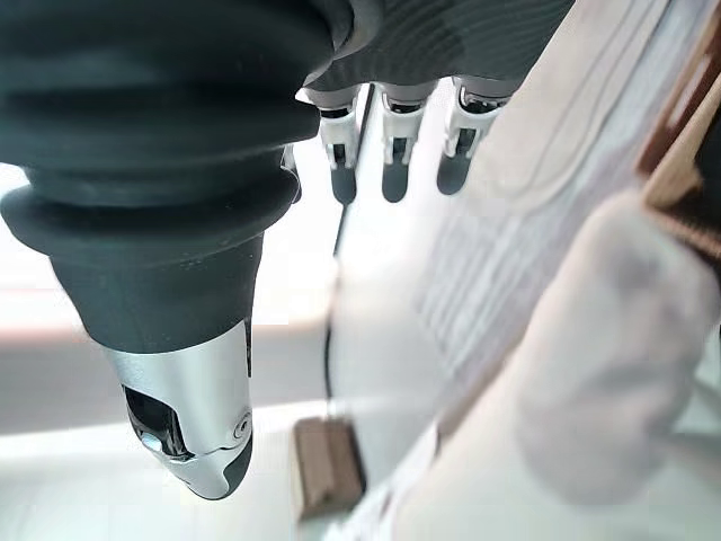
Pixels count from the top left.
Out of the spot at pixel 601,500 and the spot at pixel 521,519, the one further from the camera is the spot at pixel 521,519.
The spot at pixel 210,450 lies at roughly 88 mm from the camera.
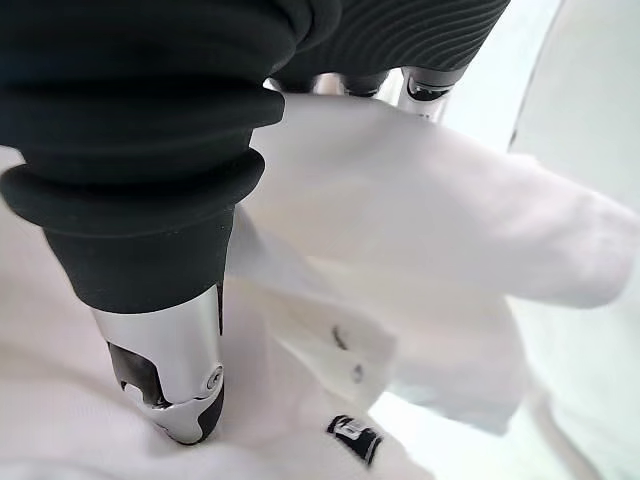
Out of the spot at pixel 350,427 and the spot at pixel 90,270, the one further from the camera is the spot at pixel 350,427.
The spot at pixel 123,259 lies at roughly 63 mm from the camera.
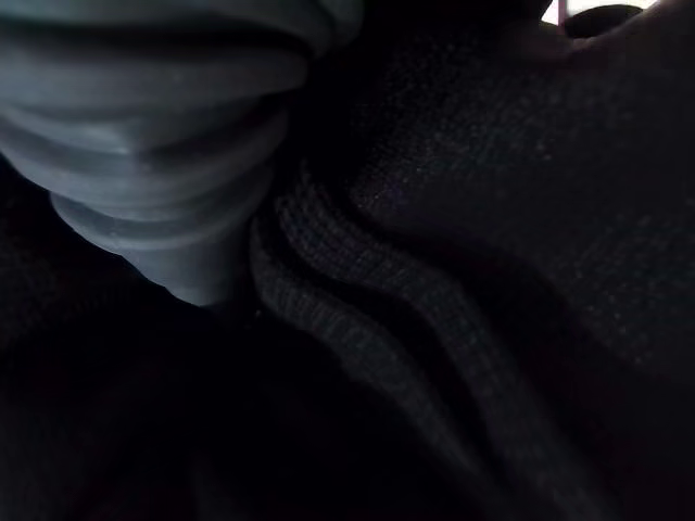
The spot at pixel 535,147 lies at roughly 62 mm from the camera.
